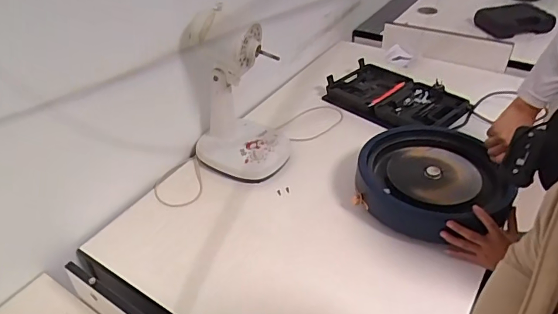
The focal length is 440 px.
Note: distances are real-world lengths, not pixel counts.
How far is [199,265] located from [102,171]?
0.520 meters

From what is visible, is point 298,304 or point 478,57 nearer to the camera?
point 298,304

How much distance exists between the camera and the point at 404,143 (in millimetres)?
1063

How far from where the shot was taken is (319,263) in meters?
0.862

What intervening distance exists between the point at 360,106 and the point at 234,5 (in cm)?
51.4

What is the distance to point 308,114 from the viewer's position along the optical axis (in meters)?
1.336

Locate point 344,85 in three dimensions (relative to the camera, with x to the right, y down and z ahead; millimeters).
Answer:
(200, -219, 1375)

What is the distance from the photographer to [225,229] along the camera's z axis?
91.2 cm

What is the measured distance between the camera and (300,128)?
1258 millimetres

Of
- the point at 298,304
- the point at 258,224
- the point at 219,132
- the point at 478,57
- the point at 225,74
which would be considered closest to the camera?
the point at 298,304

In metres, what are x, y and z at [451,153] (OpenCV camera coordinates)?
(0.391, -0.007, 1.031)

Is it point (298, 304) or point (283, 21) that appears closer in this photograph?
point (298, 304)

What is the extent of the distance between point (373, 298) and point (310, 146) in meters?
0.473

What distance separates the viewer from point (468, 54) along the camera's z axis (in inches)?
58.55

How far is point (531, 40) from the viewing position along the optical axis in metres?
1.675

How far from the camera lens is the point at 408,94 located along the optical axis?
1.326 metres

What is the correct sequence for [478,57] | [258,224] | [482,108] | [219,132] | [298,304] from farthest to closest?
[478,57] > [482,108] > [219,132] > [258,224] > [298,304]

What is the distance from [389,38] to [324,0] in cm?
28.4

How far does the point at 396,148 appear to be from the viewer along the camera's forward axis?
3.451ft

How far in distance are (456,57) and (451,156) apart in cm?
58.7

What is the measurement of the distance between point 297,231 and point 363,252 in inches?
5.48

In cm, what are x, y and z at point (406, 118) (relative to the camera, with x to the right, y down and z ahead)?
(34.2, -10.5, 121.9)

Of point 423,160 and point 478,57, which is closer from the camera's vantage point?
point 423,160
